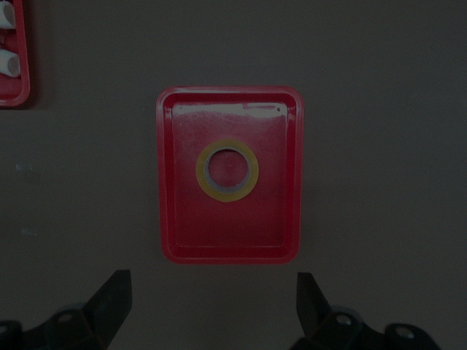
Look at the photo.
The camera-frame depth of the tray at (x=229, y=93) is 50.3 cm.
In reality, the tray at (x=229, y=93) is 26.5 cm wide.
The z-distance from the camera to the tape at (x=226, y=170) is 54.8 cm.
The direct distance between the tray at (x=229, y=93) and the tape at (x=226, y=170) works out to 14.3 cm.
